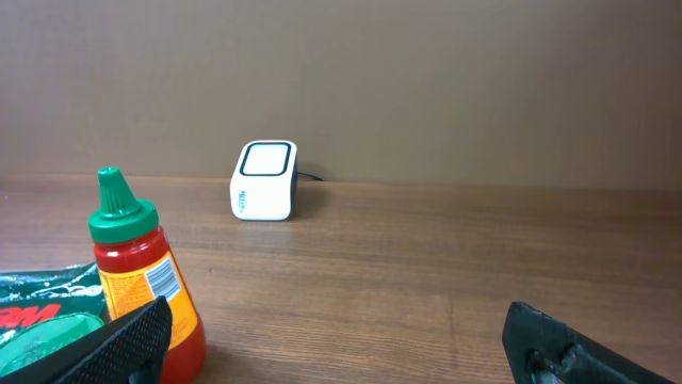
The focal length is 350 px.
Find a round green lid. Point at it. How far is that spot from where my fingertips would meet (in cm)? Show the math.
Where the fingertips would meet: at (337, 317), depth ≈ 9.5 cm
Round green lid: at (124, 219), depth ≈ 22.0 cm
Forward = object depth − fingertip depth = 22.0 − 9.5 = 12.5 cm
Right of the fingertips ≈ -13.6 cm
Down from the fingertips ≈ -1.7 cm
Straight-line distance = √(forward² + right² + down²) = √(12.5² + (-13.6)² + (-1.7)²) = 18.5 cm
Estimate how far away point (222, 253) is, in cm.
44.5
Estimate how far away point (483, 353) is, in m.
0.301
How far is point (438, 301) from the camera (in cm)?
36.0
